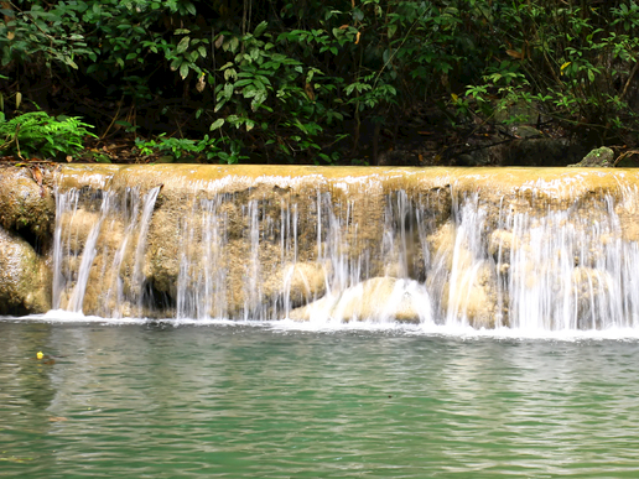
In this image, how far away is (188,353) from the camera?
271 inches

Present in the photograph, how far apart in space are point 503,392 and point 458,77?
8372mm

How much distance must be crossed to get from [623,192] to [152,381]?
4.68 metres

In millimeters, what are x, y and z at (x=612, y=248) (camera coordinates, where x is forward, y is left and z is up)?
(8653, -2416, -74)

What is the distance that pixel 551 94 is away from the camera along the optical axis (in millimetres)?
12284

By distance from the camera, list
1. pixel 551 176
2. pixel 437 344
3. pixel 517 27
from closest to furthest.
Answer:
pixel 437 344 → pixel 551 176 → pixel 517 27

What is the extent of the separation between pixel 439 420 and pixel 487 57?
888cm

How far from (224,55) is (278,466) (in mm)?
10083

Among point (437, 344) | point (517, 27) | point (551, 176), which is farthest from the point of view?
point (517, 27)

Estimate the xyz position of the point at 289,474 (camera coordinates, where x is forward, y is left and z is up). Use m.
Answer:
(3.77, 0.10, -0.82)

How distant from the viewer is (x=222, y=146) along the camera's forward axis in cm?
1324

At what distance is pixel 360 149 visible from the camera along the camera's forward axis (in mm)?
13874

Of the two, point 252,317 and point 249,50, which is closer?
point 252,317

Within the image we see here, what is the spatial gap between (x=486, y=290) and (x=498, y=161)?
16.0ft

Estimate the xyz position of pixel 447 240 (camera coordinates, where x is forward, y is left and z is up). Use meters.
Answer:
(9.06, -1.09, -0.01)

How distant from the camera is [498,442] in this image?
4206 millimetres

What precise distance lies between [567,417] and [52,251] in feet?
20.7

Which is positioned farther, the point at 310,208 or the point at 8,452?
the point at 310,208

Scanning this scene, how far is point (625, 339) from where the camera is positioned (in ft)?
25.3

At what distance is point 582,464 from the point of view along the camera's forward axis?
3.84 meters

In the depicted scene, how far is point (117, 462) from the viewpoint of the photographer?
3.97m

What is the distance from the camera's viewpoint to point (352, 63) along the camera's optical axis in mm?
13620

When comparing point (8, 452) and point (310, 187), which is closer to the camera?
point (8, 452)
